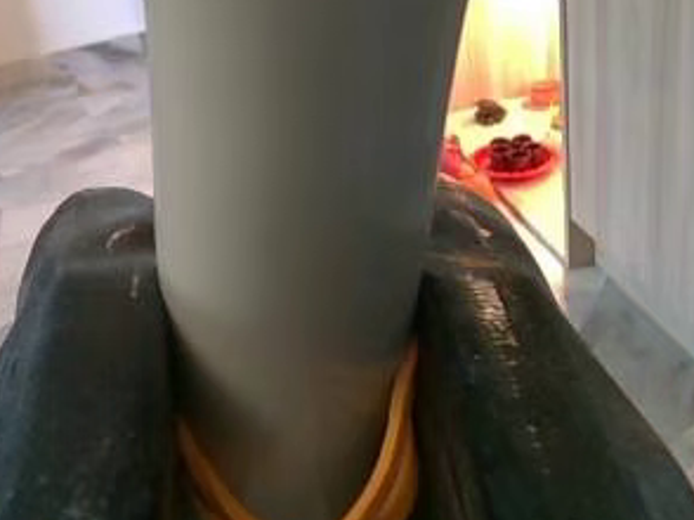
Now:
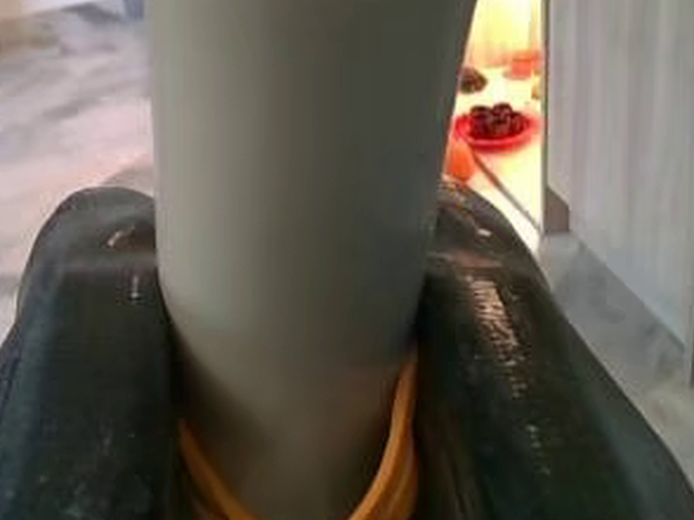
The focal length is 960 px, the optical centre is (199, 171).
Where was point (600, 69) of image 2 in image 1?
[622, 103]
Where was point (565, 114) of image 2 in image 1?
[587, 147]
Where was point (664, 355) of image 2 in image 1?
out of view
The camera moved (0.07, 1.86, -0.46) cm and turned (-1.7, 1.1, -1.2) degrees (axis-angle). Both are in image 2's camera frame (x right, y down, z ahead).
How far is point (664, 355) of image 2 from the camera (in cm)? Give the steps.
Match in image 1: out of view, so can't triangulate
Depth by eye ≈ 118.1 cm
